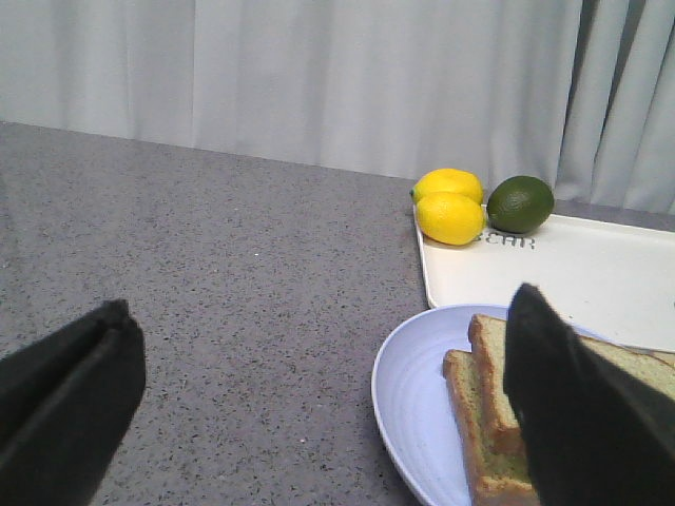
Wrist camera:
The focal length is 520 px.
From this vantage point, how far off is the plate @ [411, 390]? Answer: 35.7 cm.
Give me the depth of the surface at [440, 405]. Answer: 35.2 cm.
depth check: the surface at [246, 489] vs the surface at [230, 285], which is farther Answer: The surface at [230, 285].
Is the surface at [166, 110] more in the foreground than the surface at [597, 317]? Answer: No.
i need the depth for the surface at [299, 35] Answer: 67.1 cm.
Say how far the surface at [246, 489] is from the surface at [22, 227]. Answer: 35.7 cm.
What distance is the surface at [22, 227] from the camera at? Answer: 49.4 cm.
